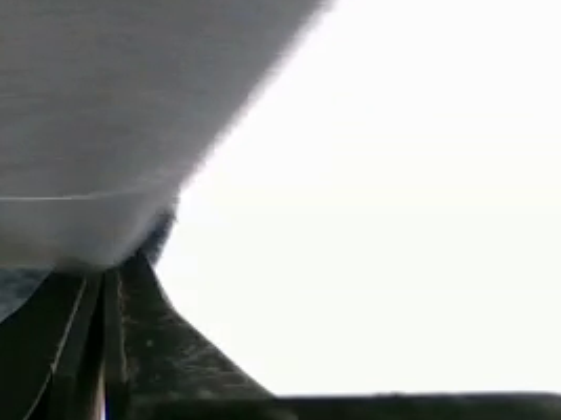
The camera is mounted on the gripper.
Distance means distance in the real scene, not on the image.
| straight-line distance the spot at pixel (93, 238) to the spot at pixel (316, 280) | 4.6 cm |
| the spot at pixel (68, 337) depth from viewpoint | 9.5 cm |
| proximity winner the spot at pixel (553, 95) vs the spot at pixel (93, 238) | the spot at pixel (93, 238) |
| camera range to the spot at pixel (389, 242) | 17.2 cm |
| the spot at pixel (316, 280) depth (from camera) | 16.7 cm |
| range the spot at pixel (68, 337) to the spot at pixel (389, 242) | 9.0 cm |
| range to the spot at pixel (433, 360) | 19.0 cm |
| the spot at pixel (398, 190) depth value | 16.8 cm |
